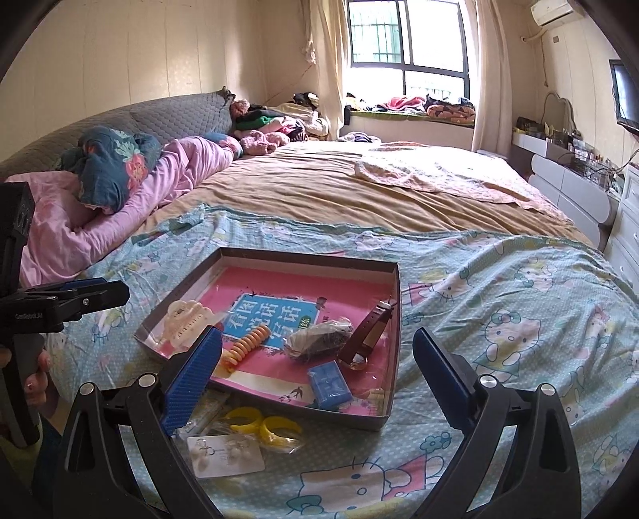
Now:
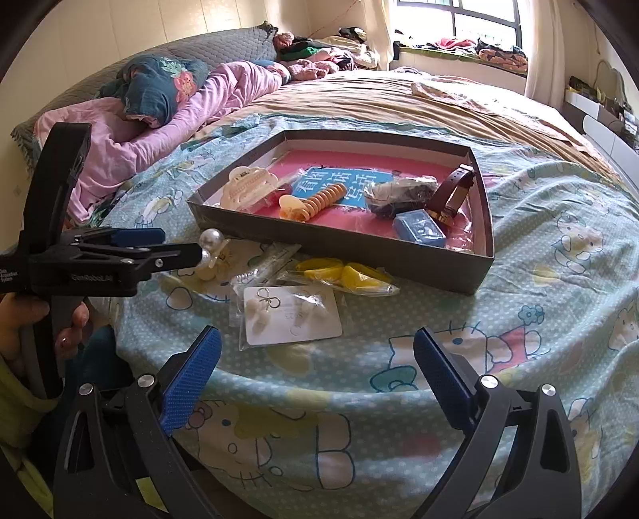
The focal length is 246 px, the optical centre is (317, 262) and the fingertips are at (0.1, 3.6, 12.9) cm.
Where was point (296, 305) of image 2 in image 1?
[228, 450]
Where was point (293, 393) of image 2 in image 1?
[230, 512]
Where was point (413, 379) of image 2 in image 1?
[320, 502]
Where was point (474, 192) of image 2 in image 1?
[393, 325]
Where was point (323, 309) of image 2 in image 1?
[248, 454]
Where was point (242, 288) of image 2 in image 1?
[186, 436]
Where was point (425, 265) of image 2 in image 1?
[329, 419]
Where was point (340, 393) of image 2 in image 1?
[262, 513]
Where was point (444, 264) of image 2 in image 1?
[346, 419]
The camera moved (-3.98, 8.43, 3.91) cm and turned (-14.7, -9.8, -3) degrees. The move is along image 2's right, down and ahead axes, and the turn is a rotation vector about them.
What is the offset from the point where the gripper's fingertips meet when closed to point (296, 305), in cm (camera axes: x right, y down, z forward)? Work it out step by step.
Same point in image 1: (228, 450)
Lens distortion: too large to triangulate
Depth ≈ 16.2 cm
Right of the camera = (x - centre x) * depth / focal length = (296 - 317) * 16.2 / 246 = -1.4 cm
Down from the camera = (y - centre y) * depth / focal length = (305 - 262) * 16.2 / 246 = 2.8 cm
From the fingertips = (right, down, depth) - fingertips = (-1.4, 2.8, 16.2) - (0.1, 3.6, 12.9) = (-1.5, -0.8, 3.3) cm
Between the fingers? no
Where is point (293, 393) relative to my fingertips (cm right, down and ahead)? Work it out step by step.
Same point in image 1: (230, 512)
Lens distortion: too large to triangulate
Depth ≈ 11.5 cm
Right of the camera ≈ -1.3 cm
Down from the camera ≈ 6.8 cm
From the fingertips = (right, down, depth) - fingertips = (-1.3, 6.8, 11.5) - (0.1, 3.6, 12.9) = (-1.4, 3.2, -1.4) cm
Between the fingers? no
